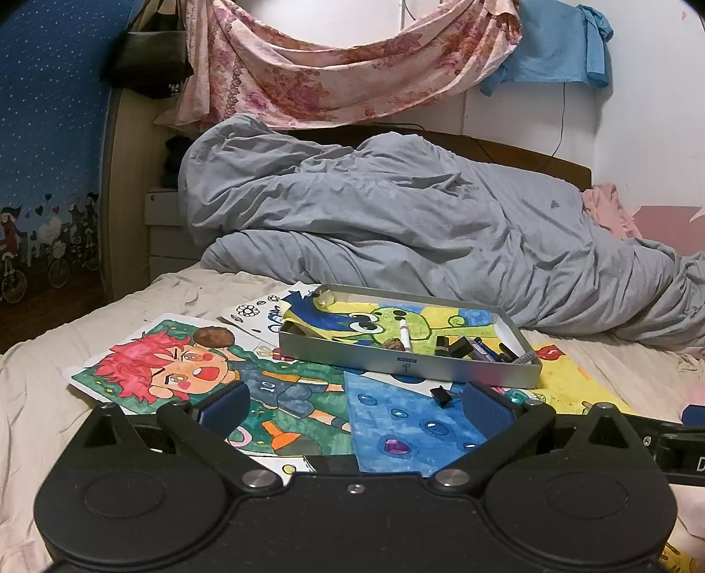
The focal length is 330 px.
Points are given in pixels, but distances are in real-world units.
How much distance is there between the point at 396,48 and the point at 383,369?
1261mm

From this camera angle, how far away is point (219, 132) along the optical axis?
0.81 meters

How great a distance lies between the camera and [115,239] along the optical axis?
958mm

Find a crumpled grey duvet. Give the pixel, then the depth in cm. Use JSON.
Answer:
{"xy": [419, 221], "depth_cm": 68.0}

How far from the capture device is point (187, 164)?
2.636 feet

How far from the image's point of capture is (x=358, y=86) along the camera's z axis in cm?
109.7

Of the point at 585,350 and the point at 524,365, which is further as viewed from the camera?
the point at 585,350

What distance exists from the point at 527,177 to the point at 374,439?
0.99 m

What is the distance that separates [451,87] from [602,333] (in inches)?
43.37

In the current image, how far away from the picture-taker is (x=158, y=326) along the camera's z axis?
1.445ft

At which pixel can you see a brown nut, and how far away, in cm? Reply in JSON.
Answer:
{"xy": [213, 337], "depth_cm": 44.0}

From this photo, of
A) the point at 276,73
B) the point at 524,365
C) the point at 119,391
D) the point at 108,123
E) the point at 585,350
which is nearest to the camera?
the point at 119,391

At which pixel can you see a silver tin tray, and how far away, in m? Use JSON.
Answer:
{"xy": [410, 362], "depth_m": 0.397}

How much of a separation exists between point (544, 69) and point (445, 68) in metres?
0.52

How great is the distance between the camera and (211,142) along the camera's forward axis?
81.1cm

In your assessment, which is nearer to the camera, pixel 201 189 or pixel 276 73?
pixel 201 189

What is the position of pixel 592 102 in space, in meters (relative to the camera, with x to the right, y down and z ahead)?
(1.212, -1.046, 1.131)

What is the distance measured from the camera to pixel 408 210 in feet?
2.26

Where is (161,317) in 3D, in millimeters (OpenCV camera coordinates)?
(-321, 20, 473)

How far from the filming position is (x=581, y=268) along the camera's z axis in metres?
0.55

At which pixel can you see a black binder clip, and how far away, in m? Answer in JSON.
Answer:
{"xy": [441, 395], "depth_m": 0.355}
